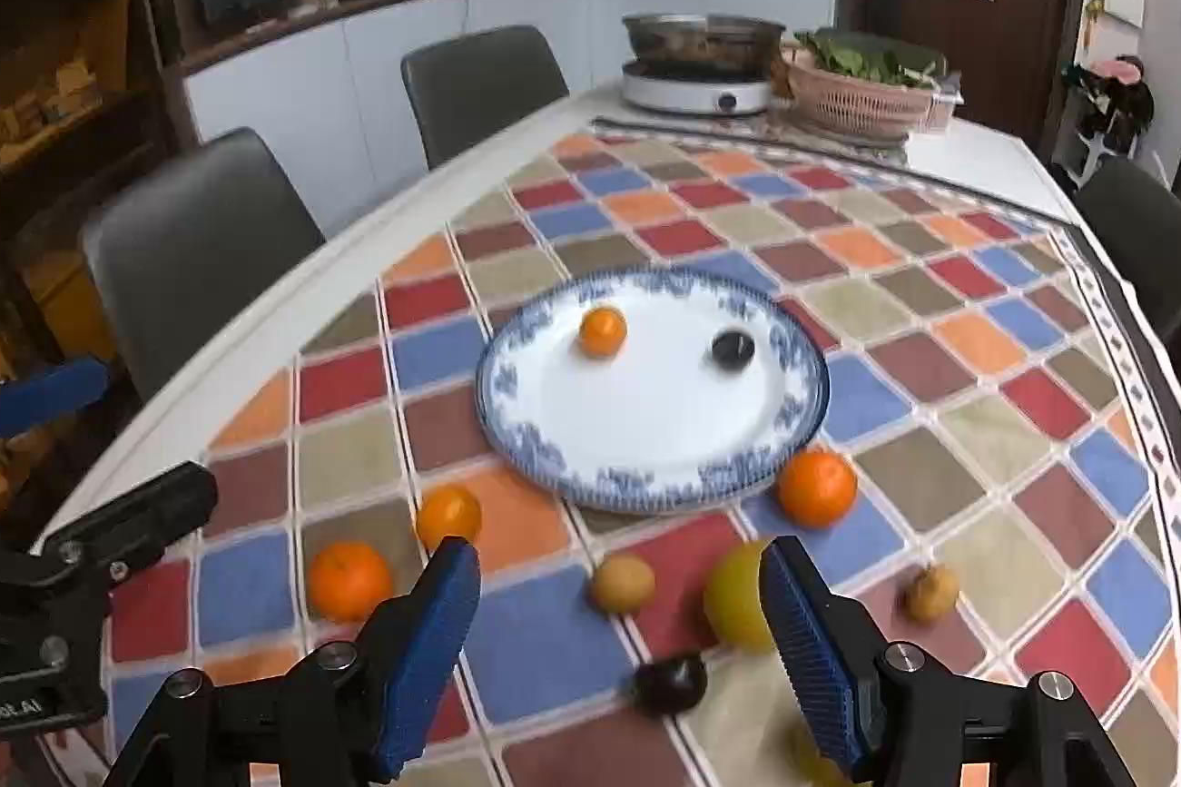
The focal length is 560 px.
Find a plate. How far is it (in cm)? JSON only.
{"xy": [648, 427], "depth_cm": 32.1}
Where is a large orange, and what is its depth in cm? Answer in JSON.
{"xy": [452, 509], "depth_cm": 25.6}
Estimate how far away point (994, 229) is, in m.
0.53
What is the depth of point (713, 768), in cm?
18.8
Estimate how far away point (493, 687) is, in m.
0.22
